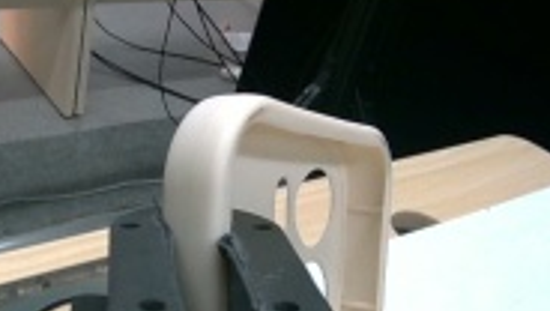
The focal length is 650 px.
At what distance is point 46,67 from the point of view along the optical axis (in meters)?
1.851

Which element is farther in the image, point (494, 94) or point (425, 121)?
point (425, 121)

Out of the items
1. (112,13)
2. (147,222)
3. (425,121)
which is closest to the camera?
(147,222)

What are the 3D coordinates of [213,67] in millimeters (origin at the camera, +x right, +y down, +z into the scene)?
(-221, -304, 2302)

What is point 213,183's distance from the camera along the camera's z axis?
10.7 centimetres

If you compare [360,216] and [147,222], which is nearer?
[147,222]

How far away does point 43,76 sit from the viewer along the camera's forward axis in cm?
188.8

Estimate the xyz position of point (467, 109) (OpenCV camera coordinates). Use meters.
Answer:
(0.378, -0.088, 1.440)

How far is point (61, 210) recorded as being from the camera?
147.1 cm

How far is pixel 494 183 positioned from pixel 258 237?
581 millimetres

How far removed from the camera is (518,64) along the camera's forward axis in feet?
4.428

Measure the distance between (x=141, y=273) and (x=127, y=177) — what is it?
1.611 meters

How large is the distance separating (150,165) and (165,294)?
167.8 cm

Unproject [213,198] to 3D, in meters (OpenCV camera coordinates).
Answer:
(-0.010, 0.007, 0.106)

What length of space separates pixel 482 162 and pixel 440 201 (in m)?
0.104

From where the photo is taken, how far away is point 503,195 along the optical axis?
63.2cm

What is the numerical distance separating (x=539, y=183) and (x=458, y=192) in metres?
0.099

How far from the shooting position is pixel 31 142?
1672 millimetres

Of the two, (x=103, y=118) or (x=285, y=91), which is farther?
(x=103, y=118)

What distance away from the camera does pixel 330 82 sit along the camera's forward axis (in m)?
1.615

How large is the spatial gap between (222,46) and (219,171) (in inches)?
93.10

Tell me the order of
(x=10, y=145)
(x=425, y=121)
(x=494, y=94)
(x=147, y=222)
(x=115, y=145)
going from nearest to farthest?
(x=147, y=222) < (x=494, y=94) < (x=425, y=121) < (x=10, y=145) < (x=115, y=145)

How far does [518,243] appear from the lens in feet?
1.737
